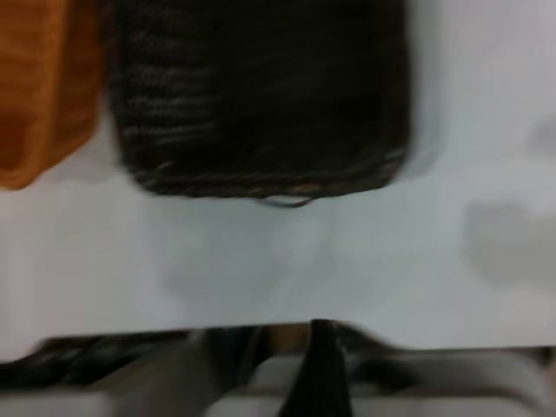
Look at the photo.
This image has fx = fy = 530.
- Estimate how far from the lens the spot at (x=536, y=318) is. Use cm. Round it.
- 36 cm.
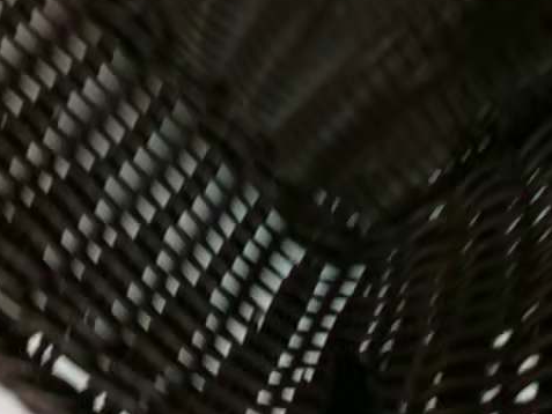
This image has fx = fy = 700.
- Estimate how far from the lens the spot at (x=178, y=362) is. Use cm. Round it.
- 21 cm.
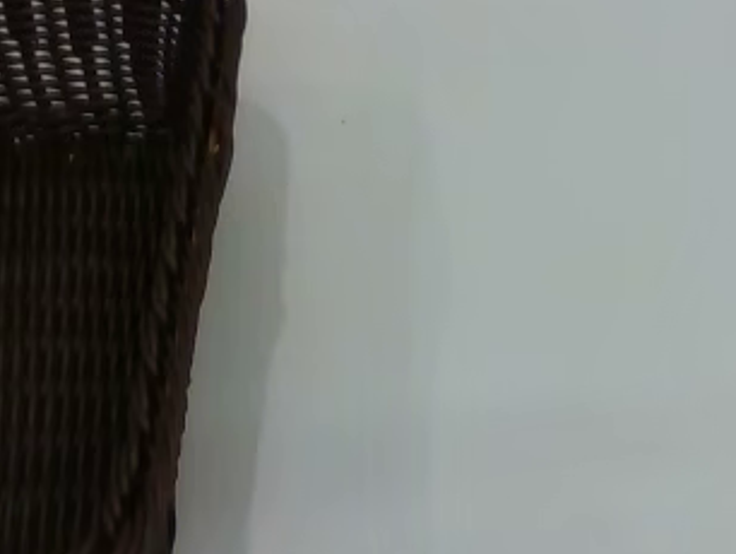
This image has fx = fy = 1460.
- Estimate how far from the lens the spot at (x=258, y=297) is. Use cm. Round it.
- 58 cm.
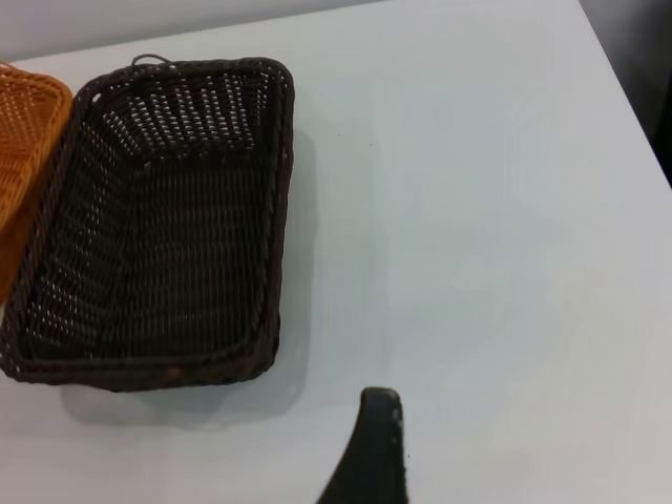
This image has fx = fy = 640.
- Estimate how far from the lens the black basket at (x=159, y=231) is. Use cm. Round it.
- 60 cm.
